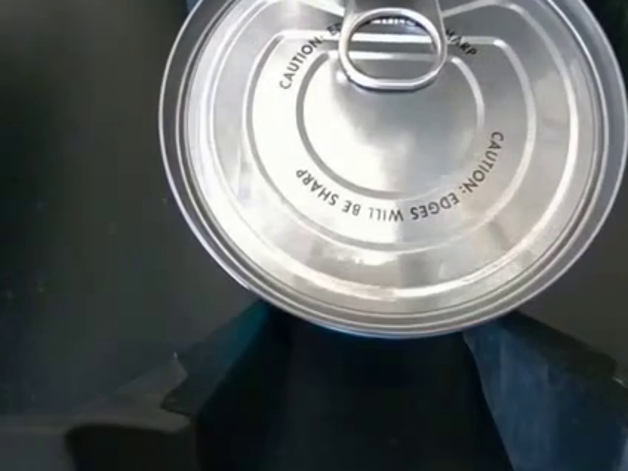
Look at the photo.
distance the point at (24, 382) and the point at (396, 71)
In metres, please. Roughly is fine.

0.10 m

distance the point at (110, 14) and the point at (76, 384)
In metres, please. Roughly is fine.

0.10 m

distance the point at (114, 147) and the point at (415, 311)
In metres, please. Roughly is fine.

0.09 m

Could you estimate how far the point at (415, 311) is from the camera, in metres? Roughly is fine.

0.08 m

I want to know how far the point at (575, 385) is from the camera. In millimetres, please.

65 mm

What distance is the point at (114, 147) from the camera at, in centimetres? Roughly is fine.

12 cm

